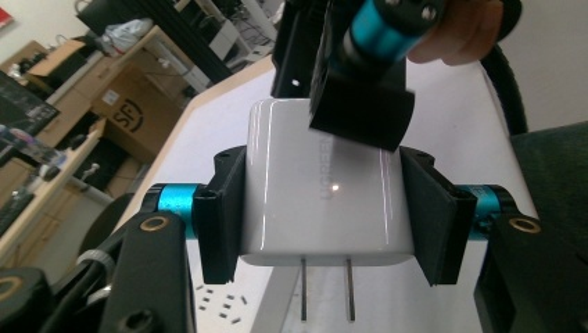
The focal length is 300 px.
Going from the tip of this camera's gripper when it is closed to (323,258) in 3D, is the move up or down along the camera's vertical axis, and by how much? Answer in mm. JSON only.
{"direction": "down", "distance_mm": 25}

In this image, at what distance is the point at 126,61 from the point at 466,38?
261.9 cm

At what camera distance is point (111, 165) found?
2.288 meters

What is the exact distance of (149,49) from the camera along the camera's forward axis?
2.384 m

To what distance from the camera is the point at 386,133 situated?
0.326 ft

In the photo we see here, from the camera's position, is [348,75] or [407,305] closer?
[348,75]

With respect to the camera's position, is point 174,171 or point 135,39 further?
point 135,39

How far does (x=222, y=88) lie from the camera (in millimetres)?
615

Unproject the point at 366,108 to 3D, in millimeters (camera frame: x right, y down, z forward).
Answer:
(23, -19, 97)

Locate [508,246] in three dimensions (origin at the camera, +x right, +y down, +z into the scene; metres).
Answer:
(0.045, 0.017, 0.062)

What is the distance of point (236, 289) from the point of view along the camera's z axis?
0.220 metres

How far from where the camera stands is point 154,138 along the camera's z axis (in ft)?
7.935

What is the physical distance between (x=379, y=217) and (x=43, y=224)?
2.063m

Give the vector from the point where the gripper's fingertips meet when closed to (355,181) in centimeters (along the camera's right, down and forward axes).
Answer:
(0.9, 0.2, -2.0)

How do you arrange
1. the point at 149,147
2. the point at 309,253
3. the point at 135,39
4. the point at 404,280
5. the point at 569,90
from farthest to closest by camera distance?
the point at 149,147 → the point at 135,39 → the point at 569,90 → the point at 404,280 → the point at 309,253

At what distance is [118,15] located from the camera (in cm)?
211.1

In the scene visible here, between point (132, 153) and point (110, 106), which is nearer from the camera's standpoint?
point (110, 106)

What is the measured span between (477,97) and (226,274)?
0.802 feet

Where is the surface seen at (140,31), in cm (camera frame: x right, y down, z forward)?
(-108.5, -95.7, 211.2)

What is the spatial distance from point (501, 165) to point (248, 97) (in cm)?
39.0

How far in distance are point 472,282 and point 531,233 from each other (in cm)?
12.0

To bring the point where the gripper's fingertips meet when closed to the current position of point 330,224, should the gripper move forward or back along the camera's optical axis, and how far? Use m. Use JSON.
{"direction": "back", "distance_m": 0.024}

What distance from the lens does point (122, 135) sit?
229.5 cm

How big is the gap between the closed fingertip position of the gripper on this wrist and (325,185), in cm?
2.1

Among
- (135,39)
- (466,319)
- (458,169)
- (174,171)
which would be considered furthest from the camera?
(135,39)

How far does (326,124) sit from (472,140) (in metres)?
0.167

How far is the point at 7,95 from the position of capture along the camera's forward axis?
1.221 meters
